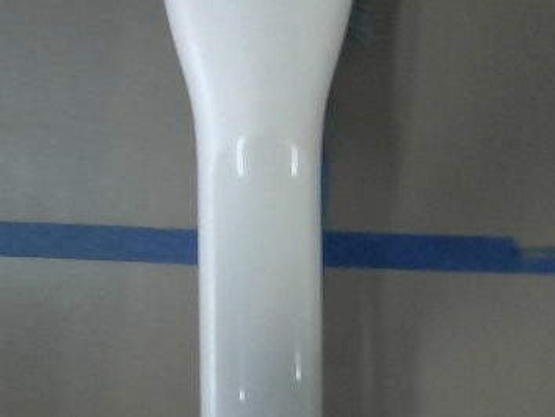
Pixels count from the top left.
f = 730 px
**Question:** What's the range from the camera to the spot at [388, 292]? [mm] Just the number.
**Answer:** 197

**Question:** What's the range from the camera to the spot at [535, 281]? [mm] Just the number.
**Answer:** 197

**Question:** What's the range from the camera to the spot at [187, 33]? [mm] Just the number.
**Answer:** 130

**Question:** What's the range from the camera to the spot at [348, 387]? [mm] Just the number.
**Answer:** 205

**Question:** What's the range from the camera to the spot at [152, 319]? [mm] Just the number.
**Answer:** 197

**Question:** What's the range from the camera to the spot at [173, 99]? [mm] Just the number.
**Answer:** 180

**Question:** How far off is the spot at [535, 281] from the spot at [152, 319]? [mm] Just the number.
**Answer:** 101

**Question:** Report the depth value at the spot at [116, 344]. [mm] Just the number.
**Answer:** 199

